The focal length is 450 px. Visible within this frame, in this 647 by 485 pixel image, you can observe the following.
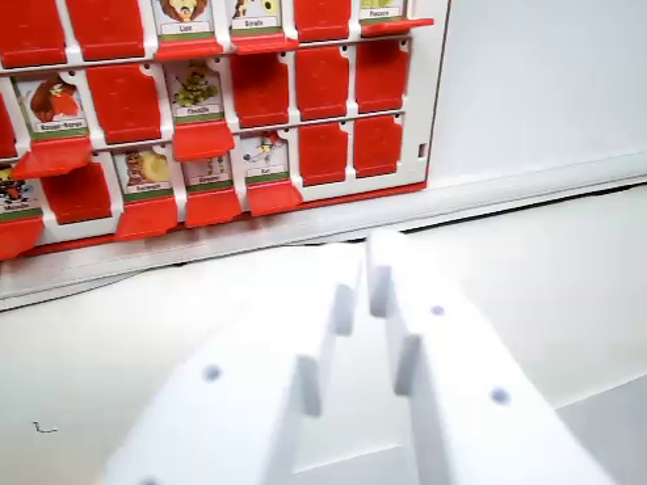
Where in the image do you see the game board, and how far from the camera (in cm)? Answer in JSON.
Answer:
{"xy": [432, 46], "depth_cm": 22.8}

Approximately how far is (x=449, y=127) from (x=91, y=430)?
0.262 meters

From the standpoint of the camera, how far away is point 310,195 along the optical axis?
261 millimetres

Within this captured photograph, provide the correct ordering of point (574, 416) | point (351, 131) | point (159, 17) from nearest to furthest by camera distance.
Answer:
point (159, 17), point (351, 131), point (574, 416)

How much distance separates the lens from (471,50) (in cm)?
26.0

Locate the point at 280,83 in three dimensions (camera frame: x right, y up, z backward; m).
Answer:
(-0.021, 0.079, -0.217)

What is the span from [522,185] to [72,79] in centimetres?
26.8

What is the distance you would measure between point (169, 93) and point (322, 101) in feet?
0.248

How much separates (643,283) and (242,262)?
0.272m

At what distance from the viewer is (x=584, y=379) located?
300 mm

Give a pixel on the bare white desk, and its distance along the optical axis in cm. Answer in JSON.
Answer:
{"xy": [629, 282], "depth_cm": 31.9}

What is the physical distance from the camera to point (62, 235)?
0.232m

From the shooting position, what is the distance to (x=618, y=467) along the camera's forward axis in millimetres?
289

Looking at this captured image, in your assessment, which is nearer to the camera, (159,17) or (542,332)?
(159,17)

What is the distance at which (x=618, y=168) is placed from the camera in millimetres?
320

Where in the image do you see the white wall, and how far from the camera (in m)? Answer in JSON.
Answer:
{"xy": [588, 20], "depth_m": 0.269}

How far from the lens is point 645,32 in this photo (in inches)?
11.14

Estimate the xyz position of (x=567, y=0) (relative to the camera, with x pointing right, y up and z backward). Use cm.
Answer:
(14.4, 14.3, -26.0)

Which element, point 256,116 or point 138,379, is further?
point 138,379

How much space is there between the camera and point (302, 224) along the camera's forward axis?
0.270 meters
